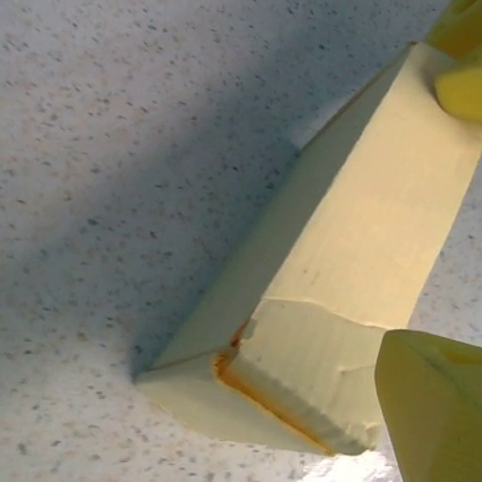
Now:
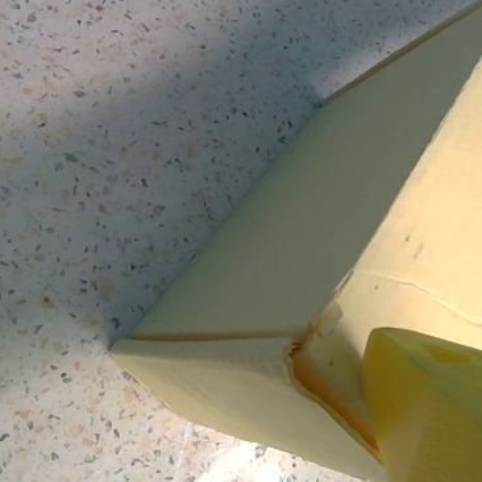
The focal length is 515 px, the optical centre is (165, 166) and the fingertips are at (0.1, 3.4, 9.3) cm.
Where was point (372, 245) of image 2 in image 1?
[276, 279]
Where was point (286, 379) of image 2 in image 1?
[217, 381]
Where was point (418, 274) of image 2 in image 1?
[315, 295]
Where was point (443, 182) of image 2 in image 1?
[335, 224]
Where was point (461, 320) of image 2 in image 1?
[354, 325]
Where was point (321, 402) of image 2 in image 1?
[241, 392]
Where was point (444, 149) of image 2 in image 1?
[336, 199]
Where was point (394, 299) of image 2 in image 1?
[297, 315]
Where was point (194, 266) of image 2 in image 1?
[197, 298]
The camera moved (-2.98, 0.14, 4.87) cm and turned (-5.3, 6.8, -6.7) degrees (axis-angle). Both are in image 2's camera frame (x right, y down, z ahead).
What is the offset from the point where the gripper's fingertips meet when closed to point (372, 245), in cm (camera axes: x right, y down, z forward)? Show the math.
Match in image 1: (276, 279)
Lens distortion: small
With the camera's turn undone = (276, 279) rotated by (5.3, -6.8, 6.7) degrees = (201, 237)
Disparity in x = 201 - 372 = -171 px
Pixels from centre = 201 - 165 = 36 px
Depth = (focal length * move right - pixels from centre * move ahead) / disparity = (515 * (-2.98) - 36 * 4.87) / (-171) = (-1534.7 - 175.32) / (-171) = -1710.02 / (-171) = 10.0 cm
Right of the camera = (x - centre x) * depth / focal length = (372 - 165) * 10.0 / 515 = 4.0 cm
Down from the camera = (y - centre y) * depth / focal length = (245 - 166) * 10.0 / 515 = 1.5 cm
From the fingertips = (right, down, depth) - fingertips = (4.0, 1.5, 10.0) - (0.1, 3.4, 9.3) = (3.9, -1.9, 0.7) cm
Between the fingers? maybe
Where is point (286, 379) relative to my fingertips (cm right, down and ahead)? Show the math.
Match in image 1: (217, 381)
Lens distortion: small
With the camera's turn undone = (217, 381) rotated by (5.3, -6.8, 6.7) degrees = (133, 328)
Disparity in x = 133 - 286 = -153 px
Pixels from centre = 133 - 165 = -32 px
Depth = (focal length * move right - pixels from centre * move ahead) / disparity = (515 * (-2.98) - (-32) * 4.87) / (-153) = (-1534.7 - (-155.84)) / (-153) = -1378.86 / (-153) = 9.0 cm
Right of the camera = (x - centre x) * depth / focal length = (286 - 165) * 9.0 / 515 = 2.1 cm
Down from the camera = (y - centre y) * depth / focal length = (379 - 166) * 9.0 / 515 = 3.7 cm
From the fingertips = (right, down, depth) - fingertips = (2.1, 3.7, 9.0) - (0.1, 3.4, 9.3) = (2.0, 0.3, -0.3) cm
Between the fingers? yes
